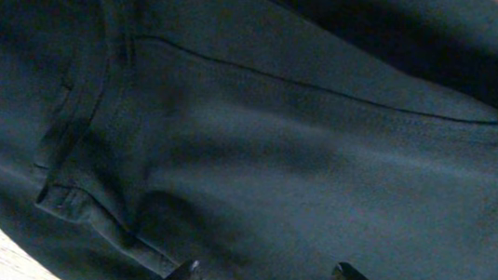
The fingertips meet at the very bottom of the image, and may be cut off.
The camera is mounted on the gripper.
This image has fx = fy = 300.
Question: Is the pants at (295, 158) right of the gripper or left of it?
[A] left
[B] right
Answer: [B] right

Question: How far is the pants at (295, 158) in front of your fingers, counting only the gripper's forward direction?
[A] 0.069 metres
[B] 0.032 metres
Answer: [A] 0.069 metres

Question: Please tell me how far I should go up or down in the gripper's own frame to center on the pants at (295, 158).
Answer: 0.011 metres up

